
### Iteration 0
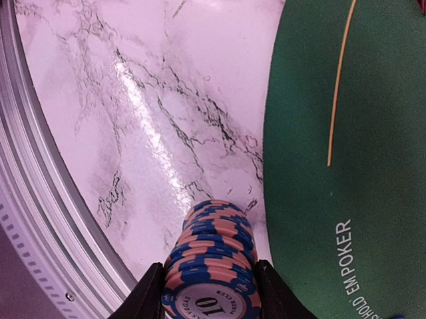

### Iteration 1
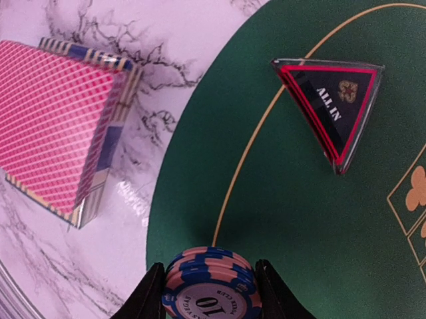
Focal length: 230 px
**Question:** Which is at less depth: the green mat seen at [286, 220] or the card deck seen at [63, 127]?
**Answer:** card deck

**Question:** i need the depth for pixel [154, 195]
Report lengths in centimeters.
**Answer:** 11.8

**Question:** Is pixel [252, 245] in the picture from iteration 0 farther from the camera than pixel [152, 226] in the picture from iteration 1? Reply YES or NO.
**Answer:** NO

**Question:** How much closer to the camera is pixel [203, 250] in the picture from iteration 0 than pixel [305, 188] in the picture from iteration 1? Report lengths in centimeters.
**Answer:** 3.2

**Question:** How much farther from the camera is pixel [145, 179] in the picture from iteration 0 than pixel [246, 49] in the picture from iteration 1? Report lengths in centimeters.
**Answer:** 2.2

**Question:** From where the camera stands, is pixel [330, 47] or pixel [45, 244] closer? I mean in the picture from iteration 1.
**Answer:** pixel [330, 47]

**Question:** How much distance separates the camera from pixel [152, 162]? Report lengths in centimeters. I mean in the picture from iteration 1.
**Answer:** 11.8

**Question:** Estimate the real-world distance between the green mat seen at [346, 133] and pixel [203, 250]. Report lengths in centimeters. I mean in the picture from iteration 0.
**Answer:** 9.5

